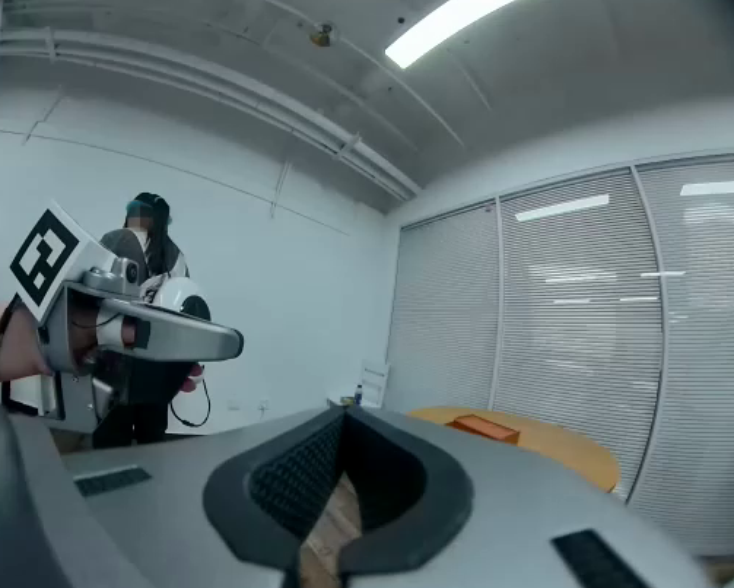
The distance from the camera to the surface at (531, 377) is 127 centimetres.
The distance from the camera to the surface at (429, 301) comes out to 207 centimetres.
As far as I can tell, the surface at (384, 401) is 218 centimetres from the camera.
